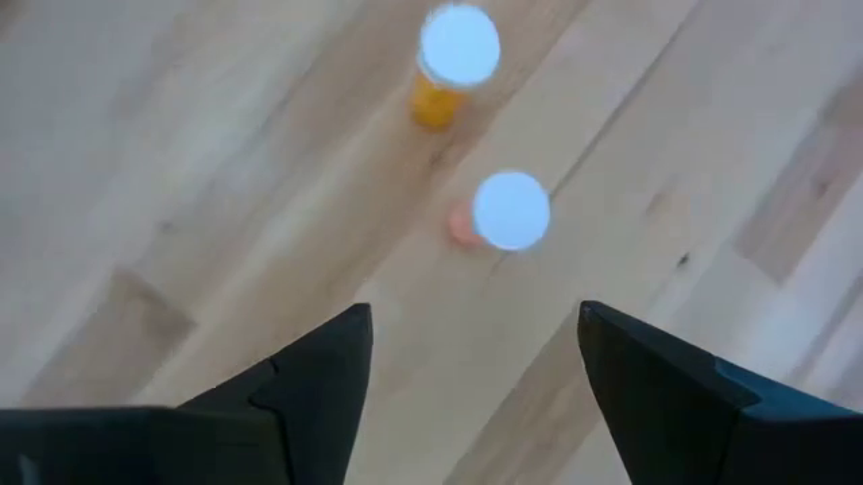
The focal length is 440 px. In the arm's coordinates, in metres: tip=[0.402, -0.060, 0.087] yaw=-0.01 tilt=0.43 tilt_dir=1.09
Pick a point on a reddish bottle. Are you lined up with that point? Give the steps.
Reddish bottle: at (499, 214)
Where the gripper would land: (418, 294)
Error right in the image ≈ 0.016 m
Error up in the image ≈ 0.030 m
Image right, in the arm's axes = (cos(yaw), sin(yaw)) = (cos(-0.01), sin(-0.01)) = (1.000, -0.010)
Image up, in the arm's axes = (-sin(yaw), cos(yaw)) = (0.010, 1.000)
Move = error right × image right + error up × image up = 0.016 × (1.000, -0.010) + 0.030 × (0.010, 1.000) = (0.016, 0.030) m
Goal = tip + move = (0.402, -0.060) + (0.016, 0.030) = (0.418, -0.030) m
Distance to move = √(0.016² + 0.030²) = 0.034 m
Lined up (within 0.02 m)? 0.034 ≥ 0.02, so no
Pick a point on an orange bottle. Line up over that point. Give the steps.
Orange bottle: at (445, 74)
Where the gripper would land: (418, 294)
Error right in the image ≈ -0.002 m
Error up in the image ≈ 0.074 m
Image right, in the arm's axes = (cos(yaw), sin(yaw)) = (cos(-0.01), sin(-0.01)) = (1.000, -0.010)
Image up, in the arm's axes = (-sin(yaw), cos(yaw)) = (0.010, 1.000)
Move = error right × image right + error up × image up = -0.002 × (1.000, -0.010) + 0.074 × (0.010, 1.000) = (-0.001, 0.074) m
Goal = tip + move = (0.402, -0.060) + (-0.001, 0.074) = (0.401, 0.014) m
Distance to move = √((-0.001)² + 0.074²) = 0.074 m
Lined up already (within 0.02 m)? 0.074 ≥ 0.02, so no
